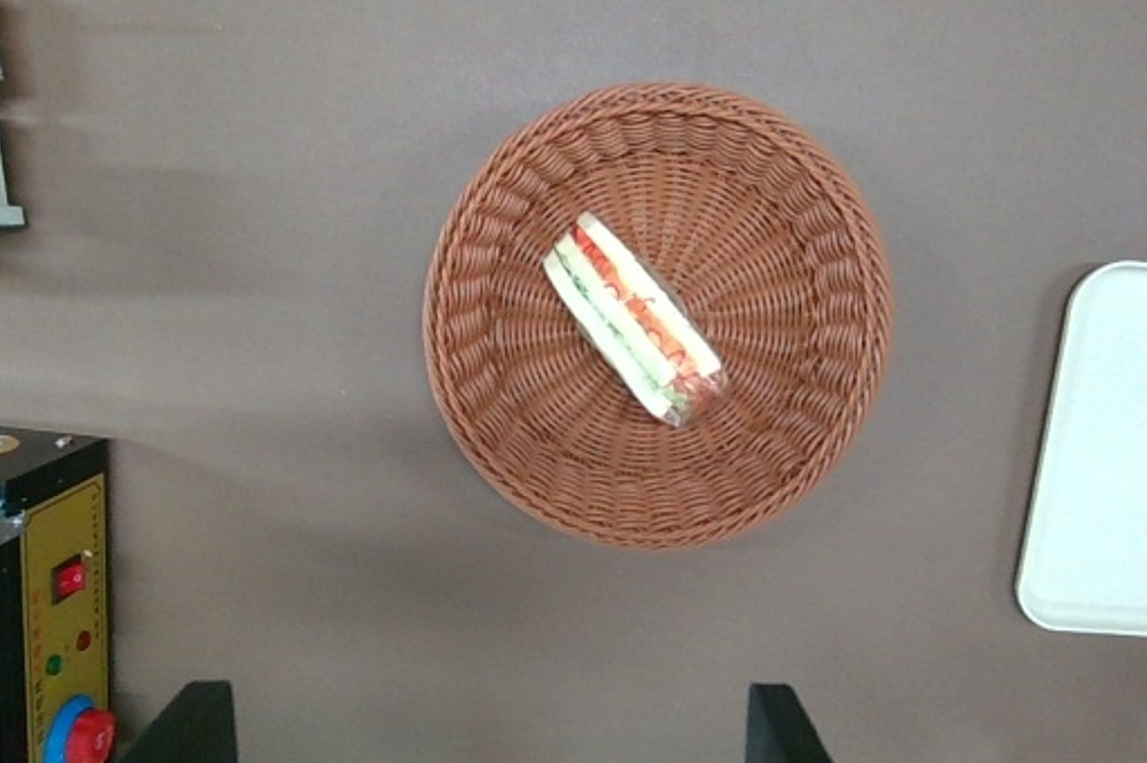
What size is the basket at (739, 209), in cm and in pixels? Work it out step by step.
True size ~ 28.9 cm
Opposite edges: (584, 534), (731, 95)
Size in pixels = sqrt((731 - 584)**2 + (534 - 95)**2) = 463 px
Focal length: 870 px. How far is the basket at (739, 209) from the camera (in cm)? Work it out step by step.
Distance from the camera = focal length * true size / size in pixels = 870 * 28.9 / 463 = 54.3 cm
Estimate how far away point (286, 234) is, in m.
0.598
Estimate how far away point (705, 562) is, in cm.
63.6
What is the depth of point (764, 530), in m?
0.630
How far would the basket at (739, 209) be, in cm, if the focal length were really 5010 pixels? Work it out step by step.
Distance from the camera = focal length * true size / size in pixels = 5010 * 28.9 / 463 = 312.7 cm
